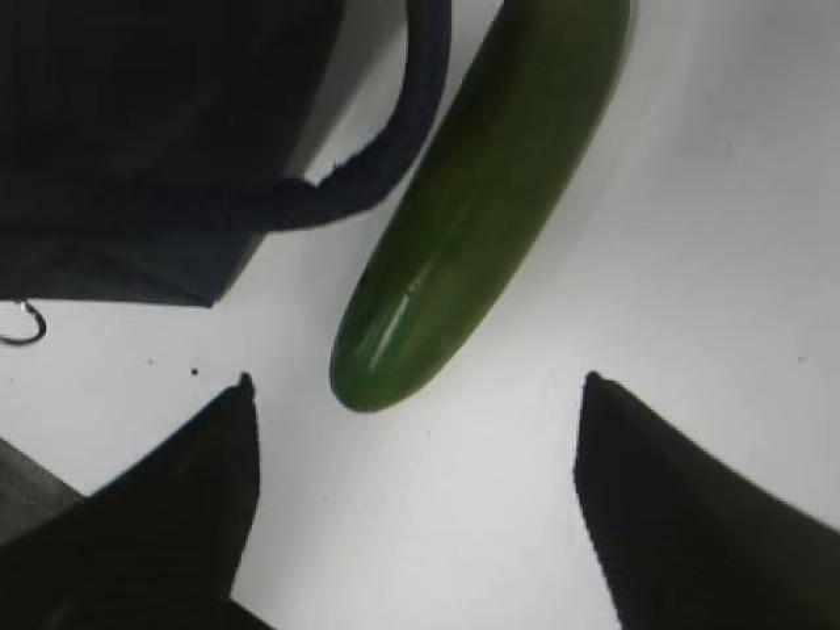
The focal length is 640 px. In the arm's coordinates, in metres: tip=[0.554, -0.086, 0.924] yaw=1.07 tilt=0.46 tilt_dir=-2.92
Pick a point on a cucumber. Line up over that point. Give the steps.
Cucumber: pixel (517, 130)
Spot straight below the gripper: (517, 328)
Offset right in the image ~ 0.004 m
Offset up in the image ~ 0.070 m
Image right, in the arm's axes = (cos(yaw), sin(yaw)) = (cos(1.07), sin(1.07)) = (0.480, 0.877)
Image up, in the arm's axes = (-sin(yaw), cos(yaw)) = (-0.877, 0.480)
Move = offset right * image right + offset up * image up = 0.004 * (0.480, 0.877) + 0.070 * (-0.877, 0.480) = (-0.059, 0.037) m
New position = tip + move = (0.554, -0.086) + (-0.059, 0.037) = (0.495, -0.049) m
Length of the move = sqrt((-0.059)**2 + 0.037**2) = 0.070 m
Lined up before moving (within 0.02 m)? 0.070 >= 0.02, so no
